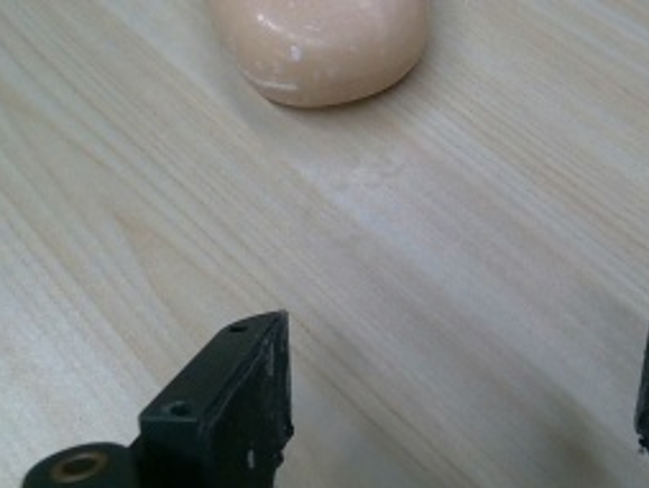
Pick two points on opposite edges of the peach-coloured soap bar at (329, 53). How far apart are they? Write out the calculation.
Physical size ≈ 4.6 cm
Edge pixels: (233, 53), (420, 53)
Apparent size = 420 - 233 = 187 px
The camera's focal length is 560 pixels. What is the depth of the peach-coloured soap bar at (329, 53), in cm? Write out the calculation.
Depth = focal length · physical size / apparent size = 560 · 4.6 / 187 = 13.8 cm
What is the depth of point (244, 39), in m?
0.132
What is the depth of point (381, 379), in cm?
12.6
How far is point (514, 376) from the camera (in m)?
0.126
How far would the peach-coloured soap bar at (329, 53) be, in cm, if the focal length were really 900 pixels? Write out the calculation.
Depth = focal length · physical size / apparent size = 900 · 4.6 / 187 = 22.1 cm
